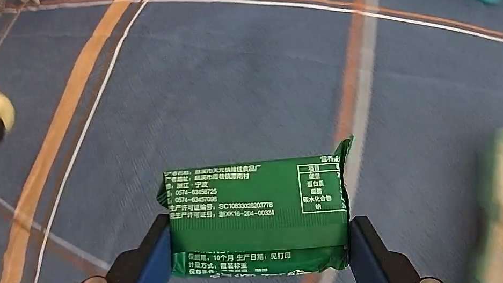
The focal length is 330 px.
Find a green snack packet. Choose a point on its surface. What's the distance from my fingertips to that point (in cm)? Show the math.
Where the fingertips would meet: at (261, 224), depth ≈ 12.9 cm
Green snack packet: at (278, 216), depth ≈ 11.1 cm
Forward = object depth - fingertip depth = 11.1 - 12.9 = -1.8 cm
Right of the fingertips ≈ 0.6 cm
Down from the fingertips ≈ -0.8 cm
Straight-line distance = sqrt(forward^2 + right^2 + down^2) = sqrt((-1.8)^2 + 0.6^2 + (-0.8)^2) = 2.1 cm
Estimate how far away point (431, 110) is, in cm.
19.4
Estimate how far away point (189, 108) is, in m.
0.226
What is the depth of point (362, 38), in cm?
22.4
